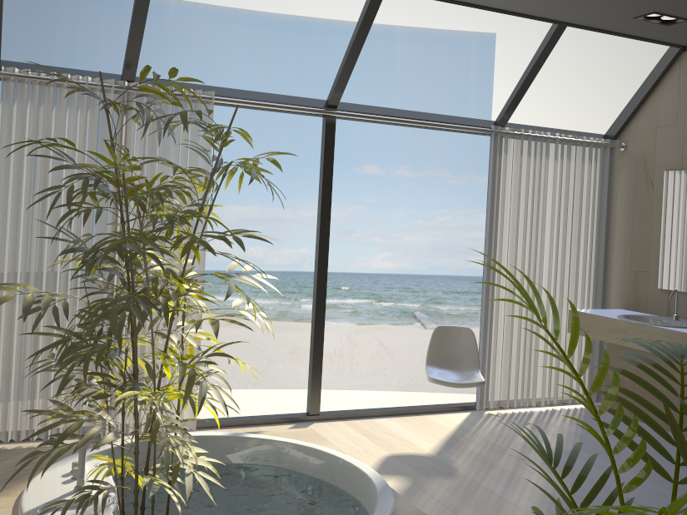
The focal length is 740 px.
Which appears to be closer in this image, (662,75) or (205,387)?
(205,387)

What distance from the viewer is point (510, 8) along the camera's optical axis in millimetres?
4598

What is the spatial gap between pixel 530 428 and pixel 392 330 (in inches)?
426

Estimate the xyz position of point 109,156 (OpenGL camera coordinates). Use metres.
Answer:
(-1.35, 0.58, -4.20)

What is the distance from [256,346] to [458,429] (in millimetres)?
10764

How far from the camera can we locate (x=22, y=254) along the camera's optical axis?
13.5 ft

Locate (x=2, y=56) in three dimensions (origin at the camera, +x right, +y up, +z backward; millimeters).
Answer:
(-6110, 3595, -12926)

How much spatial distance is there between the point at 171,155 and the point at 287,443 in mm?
1814

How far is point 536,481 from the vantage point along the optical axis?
412 centimetres

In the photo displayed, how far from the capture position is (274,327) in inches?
610

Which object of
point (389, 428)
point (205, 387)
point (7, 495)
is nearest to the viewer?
point (205, 387)

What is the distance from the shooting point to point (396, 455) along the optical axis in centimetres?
441

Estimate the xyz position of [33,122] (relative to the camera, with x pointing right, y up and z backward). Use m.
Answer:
(-1.73, 0.75, -4.04)

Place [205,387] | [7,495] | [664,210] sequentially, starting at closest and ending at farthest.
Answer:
[205,387], [7,495], [664,210]

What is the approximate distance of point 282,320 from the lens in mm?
15540

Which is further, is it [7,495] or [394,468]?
[394,468]

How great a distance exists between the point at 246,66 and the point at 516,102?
10.6 m

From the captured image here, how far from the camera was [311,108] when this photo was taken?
4.71 m

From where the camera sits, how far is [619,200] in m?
5.89

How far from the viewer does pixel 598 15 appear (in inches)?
183

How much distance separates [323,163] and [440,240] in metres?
11.3

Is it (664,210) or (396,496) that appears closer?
(396,496)

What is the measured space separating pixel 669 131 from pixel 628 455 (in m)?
2.38
